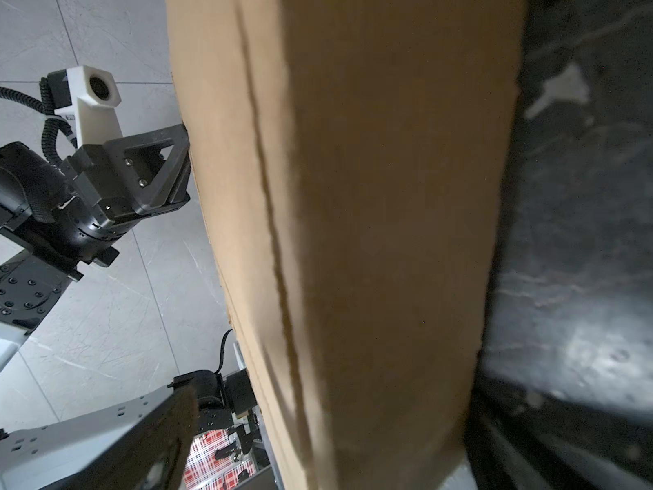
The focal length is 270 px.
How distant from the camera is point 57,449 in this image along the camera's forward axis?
0.358 metres

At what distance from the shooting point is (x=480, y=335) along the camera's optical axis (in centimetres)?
8.1

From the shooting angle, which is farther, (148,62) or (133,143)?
(148,62)

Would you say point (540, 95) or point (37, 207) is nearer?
point (540, 95)

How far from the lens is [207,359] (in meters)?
0.784

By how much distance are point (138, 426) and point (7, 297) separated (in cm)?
35.0

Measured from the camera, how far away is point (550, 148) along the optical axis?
60mm

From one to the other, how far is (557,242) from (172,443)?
11.4 centimetres

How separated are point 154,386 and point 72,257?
0.558 metres

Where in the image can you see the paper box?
[378,254]

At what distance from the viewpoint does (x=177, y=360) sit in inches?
29.23

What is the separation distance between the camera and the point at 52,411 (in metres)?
0.628

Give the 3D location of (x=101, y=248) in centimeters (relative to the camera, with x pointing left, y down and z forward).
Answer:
(25.7, 0.4, 31.7)

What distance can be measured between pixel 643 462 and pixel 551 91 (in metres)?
0.076

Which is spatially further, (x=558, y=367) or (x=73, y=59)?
(x=73, y=59)

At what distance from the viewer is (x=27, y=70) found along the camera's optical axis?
1.550 feet

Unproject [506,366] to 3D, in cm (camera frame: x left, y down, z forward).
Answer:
(-5.4, 3.4, 8.1)

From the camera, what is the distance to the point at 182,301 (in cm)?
70.3
